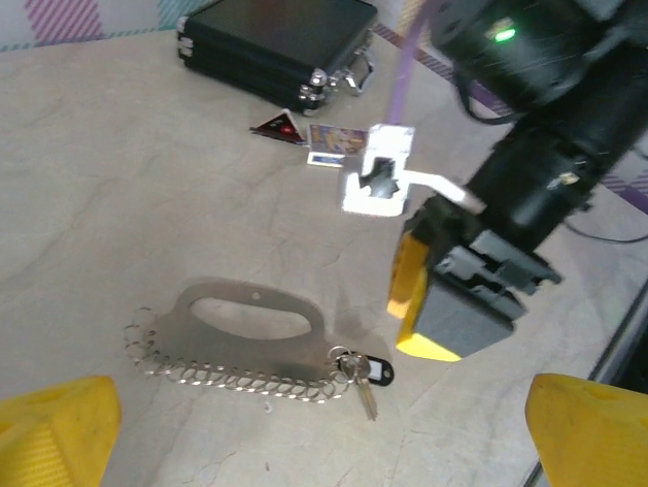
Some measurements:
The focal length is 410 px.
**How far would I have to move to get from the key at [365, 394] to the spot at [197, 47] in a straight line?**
46.3cm.

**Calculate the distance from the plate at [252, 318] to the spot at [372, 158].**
18.2cm.

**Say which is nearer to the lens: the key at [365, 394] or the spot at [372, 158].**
The spot at [372, 158].

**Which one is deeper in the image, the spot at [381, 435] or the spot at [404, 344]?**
The spot at [381, 435].

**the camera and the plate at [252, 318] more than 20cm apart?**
Yes.

